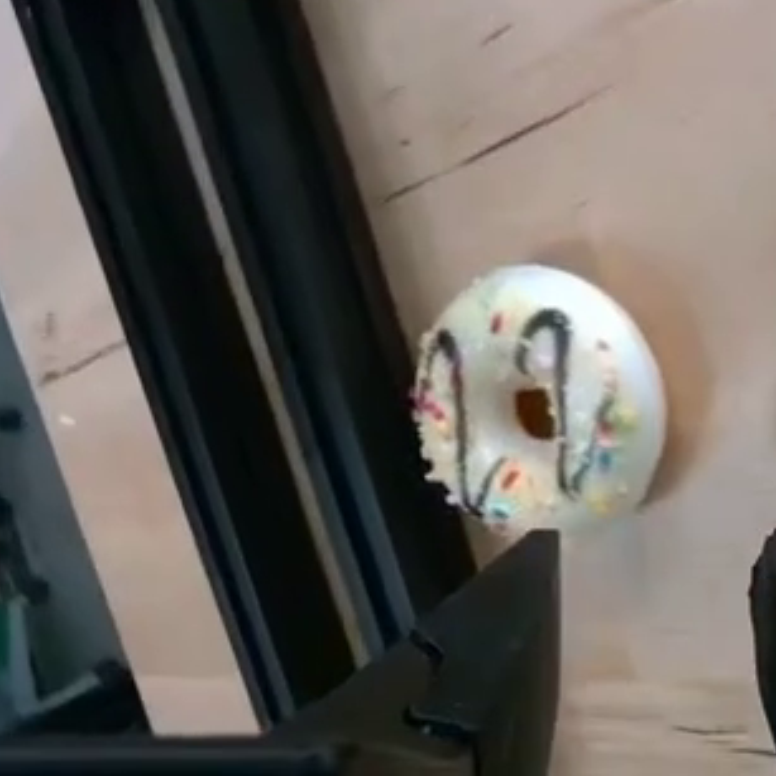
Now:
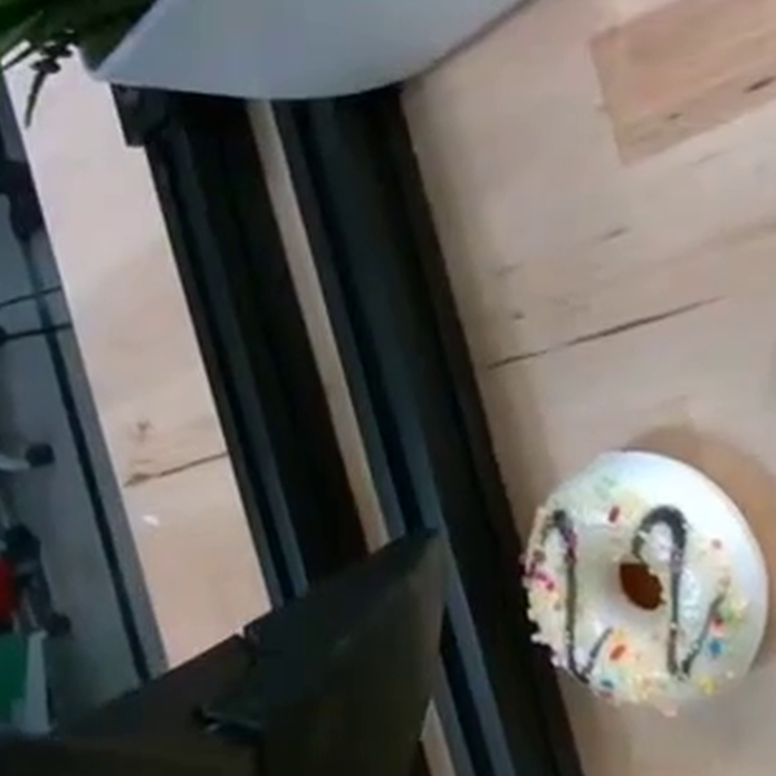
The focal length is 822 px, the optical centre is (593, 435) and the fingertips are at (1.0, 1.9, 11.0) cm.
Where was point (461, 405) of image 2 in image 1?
[352, 251]
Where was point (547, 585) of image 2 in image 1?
[435, 415]
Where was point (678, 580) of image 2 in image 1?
[564, 388]
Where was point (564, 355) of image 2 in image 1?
[455, 177]
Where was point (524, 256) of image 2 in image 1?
[406, 75]
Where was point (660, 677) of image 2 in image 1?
[553, 500]
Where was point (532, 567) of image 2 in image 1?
[420, 399]
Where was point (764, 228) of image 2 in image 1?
[646, 3]
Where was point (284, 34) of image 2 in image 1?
out of view
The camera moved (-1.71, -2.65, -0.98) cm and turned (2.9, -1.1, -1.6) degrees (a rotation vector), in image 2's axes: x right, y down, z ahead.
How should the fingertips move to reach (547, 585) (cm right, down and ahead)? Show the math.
Match in image 1: (435, 415)
Lens distortion: small
With the camera's turn undone = (435, 415) rotated by (-2.9, 1.1, 1.6) degrees = (451, 452)
Shift in y = 452 - 585 = -133 px
Pixels from centre = 452 - 435 = 17 px
Depth = (focal length * move down - pixels from centre * move ahead) / shift = (822 * (-2.65) - 17 * (-0.98)) / (-133) = (-2178.3 - (-16.66)) / (-133) = -2161.64 / (-133) = 16.3 cm
Right of the camera = (x - centre x) * depth / focal length = (547 - 593) * 16.3 / 822 = -0.9 cm
Down from the camera = (y - centre y) * depth / focal length = (585 - 435) * 16.3 / 822 = 3.0 cm
Offset = (right, down, depth) - fingertips = (-0.9, 3.0, 16.3) - (1.0, 1.9, 11.0) = (-1.9, 1.1, 5.3) cm
Is that point where the fingertips would close? no
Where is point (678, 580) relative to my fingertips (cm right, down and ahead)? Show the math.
Match in image 1: (564, 388)
Lens distortion: small
With the camera's turn undone = (564, 388) rotated by (-2.9, 1.1, 1.6) degrees = (581, 429)
Shift in y = 429 - 580 = -151 px
Pixels from centre = 429 - 435 = -6 px
Depth = (focal length * move down - pixels from centre * move ahead) / shift = (822 * (-2.65) - (-6) * (-0.98)) / (-151) = (-2178.3 - 5.88) / (-151) = -2184.18 / (-151) = 14.5 cm
Right of the camera = (x - centre x) * depth / focal length = (678 - 593) * 14.5 / 822 = 1.5 cm
Down from the camera = (y - centre y) * depth / focal length = (580 - 435) * 14.5 / 822 = 2.6 cm
Offset = (right, down, depth) - fingertips = (1.5, 2.6, 14.5) - (1.0, 1.9, 11.0) = (0.5, 0.7, 3.5) cm
Is that point where the fingertips would close? no
